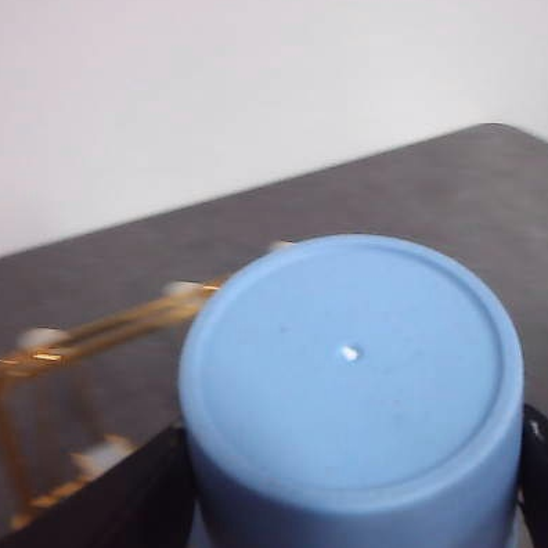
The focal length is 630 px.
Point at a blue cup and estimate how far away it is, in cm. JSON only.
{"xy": [352, 378], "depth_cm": 9.8}
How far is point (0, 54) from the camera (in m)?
0.545
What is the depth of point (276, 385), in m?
0.098
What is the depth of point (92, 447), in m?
0.462
